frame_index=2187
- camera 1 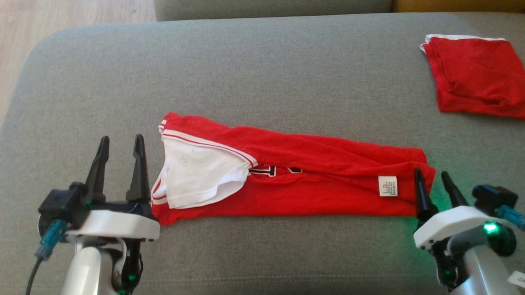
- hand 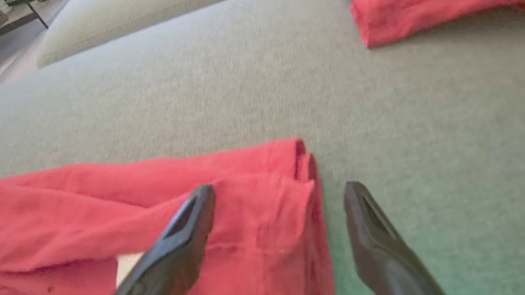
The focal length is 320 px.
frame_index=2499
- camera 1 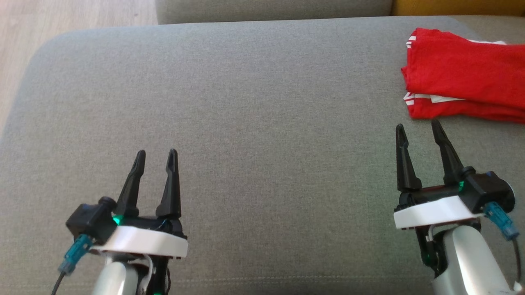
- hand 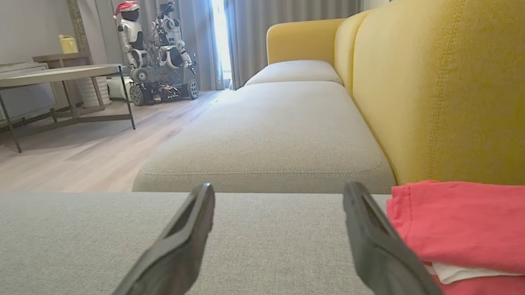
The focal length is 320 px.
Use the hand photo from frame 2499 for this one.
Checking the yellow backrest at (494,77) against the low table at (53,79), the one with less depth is the yellow backrest.
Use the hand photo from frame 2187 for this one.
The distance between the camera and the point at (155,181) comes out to 16.3 cm.
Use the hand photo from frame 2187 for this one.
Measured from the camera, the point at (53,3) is 257.7 cm away.
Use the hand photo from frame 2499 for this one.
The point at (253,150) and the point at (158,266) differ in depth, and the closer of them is the point at (158,266).
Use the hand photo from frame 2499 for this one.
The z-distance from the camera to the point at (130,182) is 147.4 cm.
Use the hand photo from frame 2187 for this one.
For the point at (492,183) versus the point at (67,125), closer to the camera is the point at (492,183).
